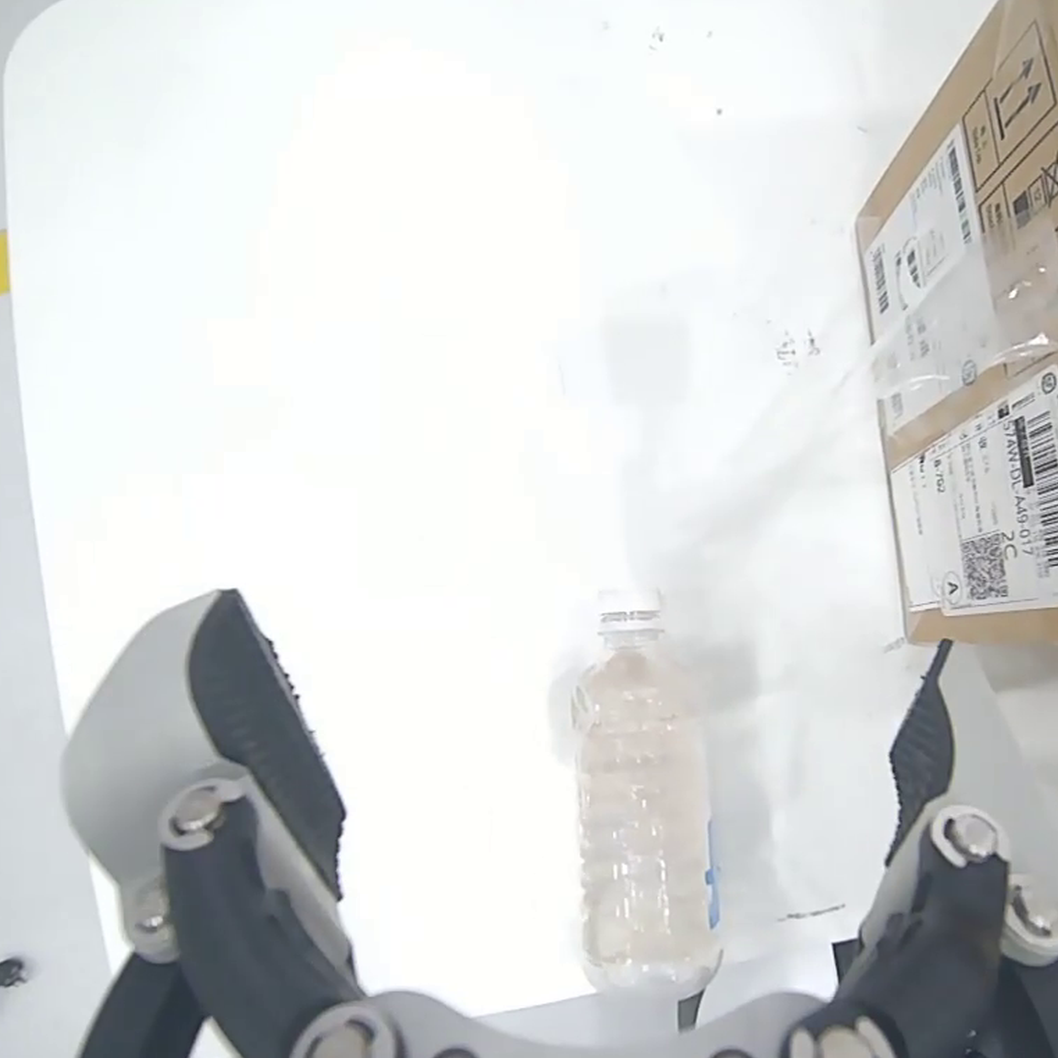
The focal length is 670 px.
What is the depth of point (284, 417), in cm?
34.1
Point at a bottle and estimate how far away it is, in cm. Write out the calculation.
Location: (640, 762)
Edges: (639, 588), (653, 992)
Size in the image = sqrt((653 - 639)^2 + (992 - 588)^2) = 404 px
Physical size ≈ 17.3 cm
Distance = focal length * physical size / size in the image = 670 * 17.3 / 404 = 28.7 cm
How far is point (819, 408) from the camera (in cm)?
35.5
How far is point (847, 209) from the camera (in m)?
0.36
